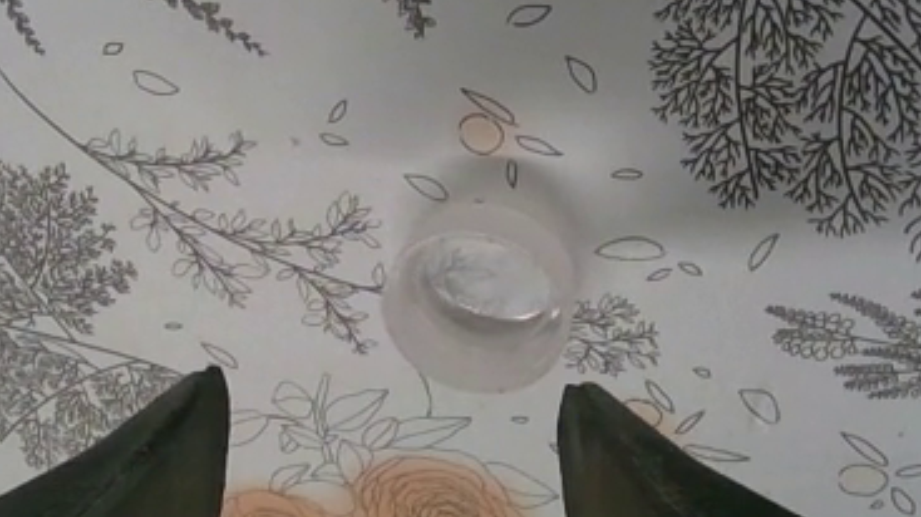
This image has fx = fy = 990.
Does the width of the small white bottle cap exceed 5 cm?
no
